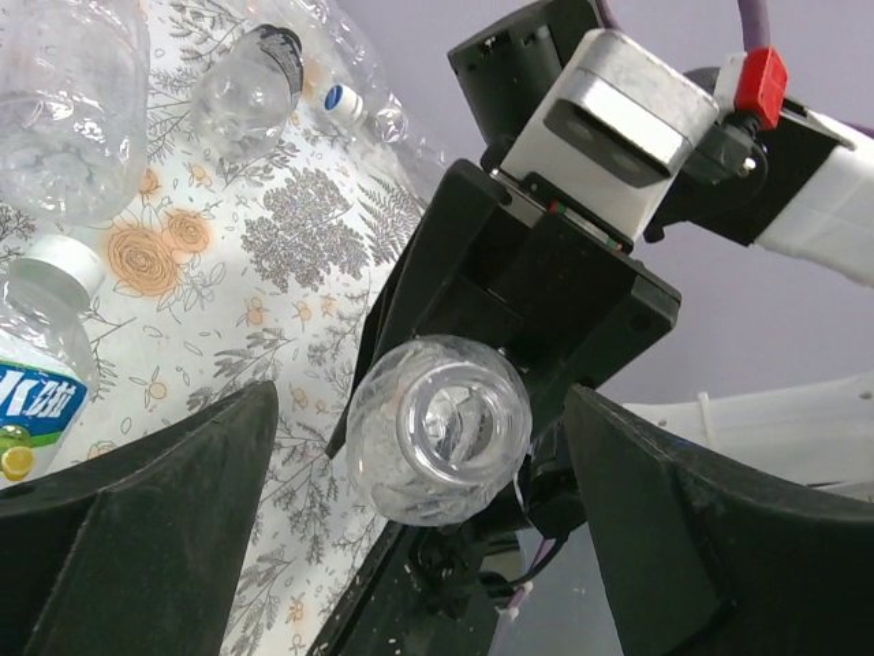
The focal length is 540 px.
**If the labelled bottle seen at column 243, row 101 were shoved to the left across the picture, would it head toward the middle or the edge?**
The edge

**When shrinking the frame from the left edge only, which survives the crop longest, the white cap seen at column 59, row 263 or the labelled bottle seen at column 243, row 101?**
The labelled bottle

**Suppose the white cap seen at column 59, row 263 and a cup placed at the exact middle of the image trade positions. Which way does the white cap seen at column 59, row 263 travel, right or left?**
Right

